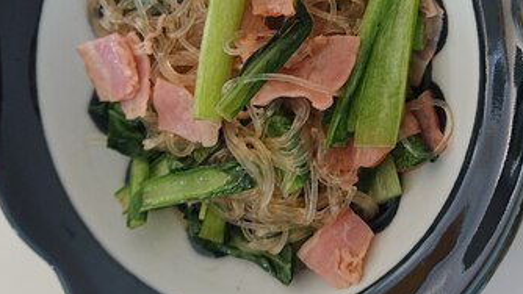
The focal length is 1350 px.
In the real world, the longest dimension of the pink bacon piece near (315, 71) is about 1.5 inches.
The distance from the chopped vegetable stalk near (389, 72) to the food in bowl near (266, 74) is 1.6 inches.
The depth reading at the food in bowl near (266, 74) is 16.8 inches.
